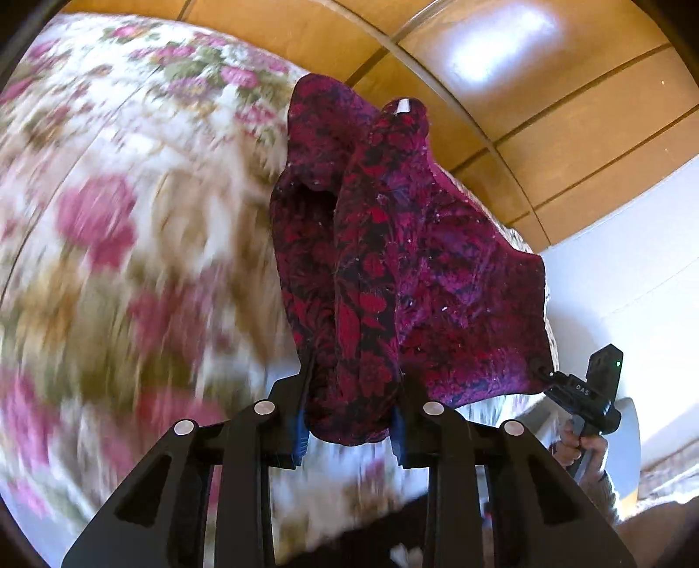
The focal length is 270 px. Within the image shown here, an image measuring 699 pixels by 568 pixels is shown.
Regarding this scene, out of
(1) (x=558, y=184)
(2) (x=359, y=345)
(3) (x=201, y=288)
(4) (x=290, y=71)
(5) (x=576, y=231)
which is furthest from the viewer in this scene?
(5) (x=576, y=231)

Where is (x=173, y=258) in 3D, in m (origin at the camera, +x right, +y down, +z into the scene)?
(-0.099, -0.018, 0.127)

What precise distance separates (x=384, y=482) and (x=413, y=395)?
14.3 cm

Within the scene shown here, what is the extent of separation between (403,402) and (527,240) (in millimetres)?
1271

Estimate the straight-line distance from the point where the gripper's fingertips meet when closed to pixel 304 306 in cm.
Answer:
4.2

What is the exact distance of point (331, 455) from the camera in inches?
5.71

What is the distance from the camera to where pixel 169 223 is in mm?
131

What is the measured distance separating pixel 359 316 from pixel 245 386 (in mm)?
78

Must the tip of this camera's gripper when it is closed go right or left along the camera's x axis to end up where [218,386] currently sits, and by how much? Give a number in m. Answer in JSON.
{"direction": "left", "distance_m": 0.066}

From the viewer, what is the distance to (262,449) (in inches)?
2.40

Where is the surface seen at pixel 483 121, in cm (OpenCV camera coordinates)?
(34.4, -43.3, 52.9)

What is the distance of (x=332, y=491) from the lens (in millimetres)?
137

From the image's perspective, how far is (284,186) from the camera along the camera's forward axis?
0.590ft

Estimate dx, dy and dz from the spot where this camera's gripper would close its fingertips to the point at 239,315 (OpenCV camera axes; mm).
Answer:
(-61, -21, 11)

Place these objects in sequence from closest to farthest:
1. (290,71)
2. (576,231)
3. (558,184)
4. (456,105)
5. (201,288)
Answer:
(201,288)
(290,71)
(456,105)
(558,184)
(576,231)

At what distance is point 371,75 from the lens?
0.434 m

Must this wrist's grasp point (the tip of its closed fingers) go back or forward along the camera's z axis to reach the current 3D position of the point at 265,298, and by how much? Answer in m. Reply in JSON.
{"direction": "forward", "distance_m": 0.027}

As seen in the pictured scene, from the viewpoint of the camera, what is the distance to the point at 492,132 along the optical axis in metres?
0.557

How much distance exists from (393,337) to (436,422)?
0.034 m

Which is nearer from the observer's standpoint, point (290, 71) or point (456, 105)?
point (290, 71)

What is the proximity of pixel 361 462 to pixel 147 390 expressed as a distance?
0.142m

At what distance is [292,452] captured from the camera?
63mm

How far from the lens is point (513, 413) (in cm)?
39.6

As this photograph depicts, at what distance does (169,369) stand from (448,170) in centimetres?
79.7

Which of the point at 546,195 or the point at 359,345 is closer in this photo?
the point at 359,345

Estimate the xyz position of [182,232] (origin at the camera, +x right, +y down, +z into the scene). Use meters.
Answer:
(-0.100, -0.035, 0.136)

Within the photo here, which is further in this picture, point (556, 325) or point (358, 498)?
point (556, 325)
